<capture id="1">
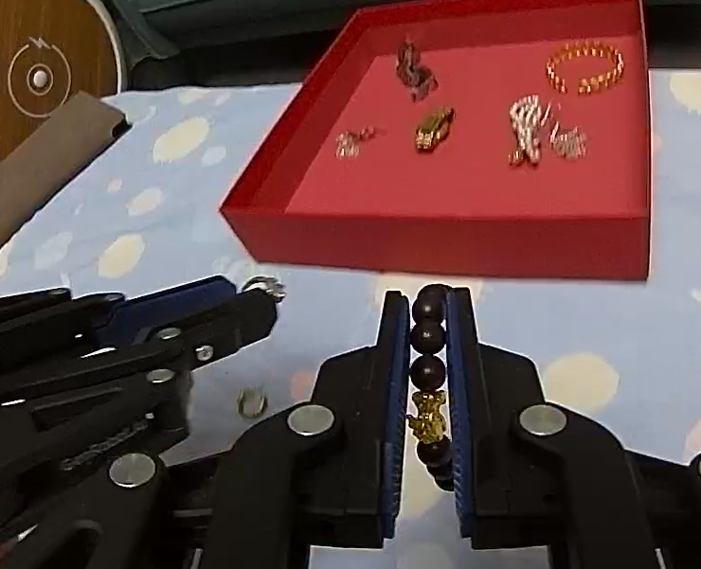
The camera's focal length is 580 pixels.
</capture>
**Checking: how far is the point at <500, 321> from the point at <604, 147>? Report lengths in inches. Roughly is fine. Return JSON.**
{"result_in": 5}

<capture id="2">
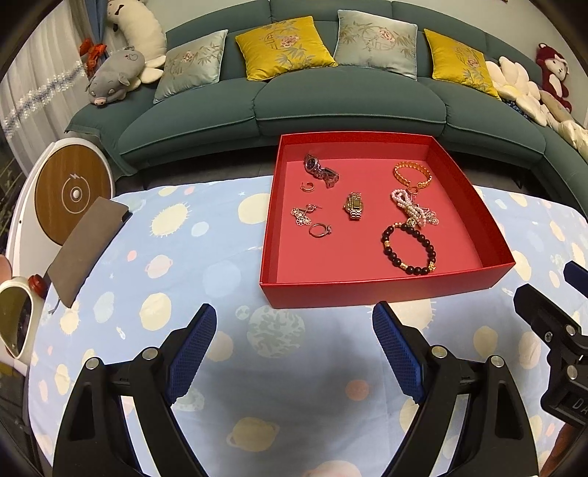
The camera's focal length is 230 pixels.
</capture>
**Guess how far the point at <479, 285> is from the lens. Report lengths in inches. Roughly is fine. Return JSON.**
{"result_in": 7}

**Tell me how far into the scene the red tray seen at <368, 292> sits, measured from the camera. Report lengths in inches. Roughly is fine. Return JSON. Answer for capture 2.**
{"result_in": 7}

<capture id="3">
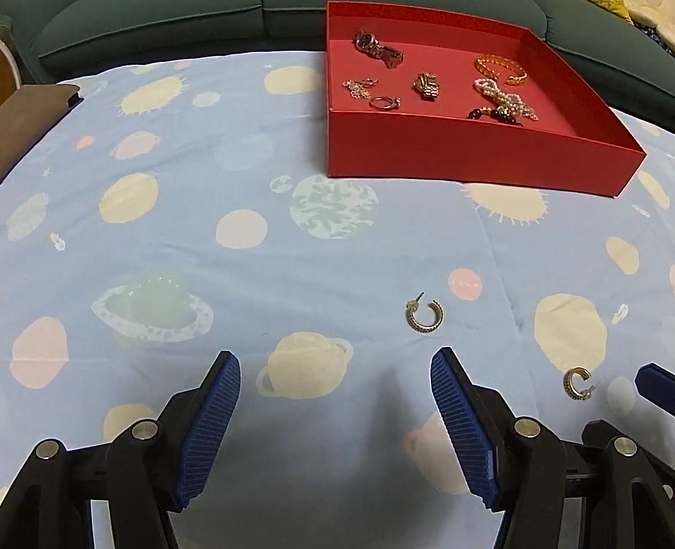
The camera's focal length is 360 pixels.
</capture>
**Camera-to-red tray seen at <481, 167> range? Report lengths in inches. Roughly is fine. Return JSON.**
{"result_in": 8}

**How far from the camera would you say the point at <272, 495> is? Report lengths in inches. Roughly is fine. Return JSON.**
{"result_in": 5}

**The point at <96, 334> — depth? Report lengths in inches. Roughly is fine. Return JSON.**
{"result_in": 6}

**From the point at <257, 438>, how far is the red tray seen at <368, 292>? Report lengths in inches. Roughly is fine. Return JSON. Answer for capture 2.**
{"result_in": 6}

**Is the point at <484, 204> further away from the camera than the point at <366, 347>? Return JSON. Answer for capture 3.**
{"result": true}

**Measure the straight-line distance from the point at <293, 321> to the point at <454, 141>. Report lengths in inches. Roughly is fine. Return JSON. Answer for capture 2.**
{"result_in": 36}

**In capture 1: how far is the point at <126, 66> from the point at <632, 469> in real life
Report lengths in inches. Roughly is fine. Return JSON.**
{"result_in": 57}

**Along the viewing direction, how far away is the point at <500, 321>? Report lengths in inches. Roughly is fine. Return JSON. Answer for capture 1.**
{"result_in": 11}

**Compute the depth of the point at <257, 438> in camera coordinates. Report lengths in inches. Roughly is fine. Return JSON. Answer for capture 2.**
{"result_in": 5}

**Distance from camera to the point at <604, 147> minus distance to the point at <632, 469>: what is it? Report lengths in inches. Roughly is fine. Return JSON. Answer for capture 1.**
{"result_in": 10}

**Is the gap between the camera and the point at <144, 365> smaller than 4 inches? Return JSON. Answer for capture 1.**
{"result": false}

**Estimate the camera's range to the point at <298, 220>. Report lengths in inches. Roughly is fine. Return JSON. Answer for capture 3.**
{"result_in": 8}

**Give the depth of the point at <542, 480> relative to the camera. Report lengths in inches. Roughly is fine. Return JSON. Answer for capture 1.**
{"result_in": 3}

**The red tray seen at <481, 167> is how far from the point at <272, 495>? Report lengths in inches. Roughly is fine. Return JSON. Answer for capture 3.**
{"result_in": 8}

